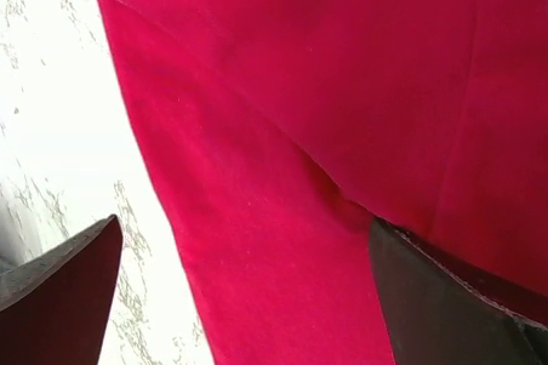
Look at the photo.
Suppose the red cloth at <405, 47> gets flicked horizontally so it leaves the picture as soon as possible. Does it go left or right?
right
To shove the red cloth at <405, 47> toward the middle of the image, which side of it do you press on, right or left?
right
